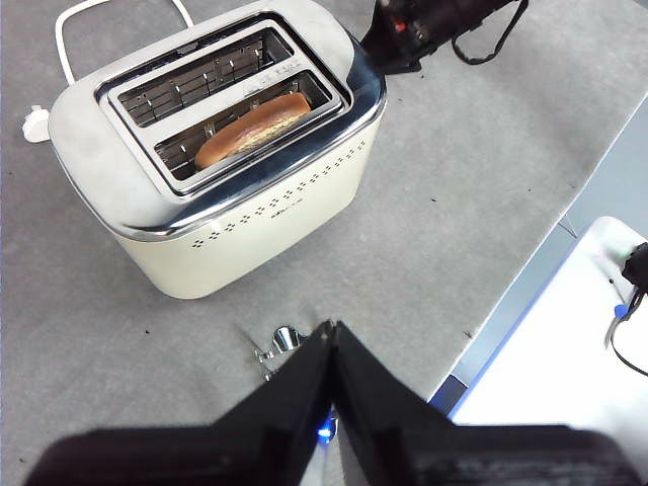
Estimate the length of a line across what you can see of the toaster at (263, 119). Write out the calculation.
Real size ≈ 24.3 cm
Endpoints: (95, 215), (369, 59)
Apparent size = √((369 - 95)² + (215 - 59)²) = 315 px
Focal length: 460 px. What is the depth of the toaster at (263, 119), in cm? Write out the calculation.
Distance = focal length × real size / apparent size = 460 × 24.3 / 315 = 35.5 cm
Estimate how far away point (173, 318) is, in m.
0.466
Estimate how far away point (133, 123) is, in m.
0.336
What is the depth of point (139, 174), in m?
0.323
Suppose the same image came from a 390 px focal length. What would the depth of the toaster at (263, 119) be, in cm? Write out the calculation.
Distance = focal length × real size / apparent size = 390 × 24.3 / 315 = 30.1 cm
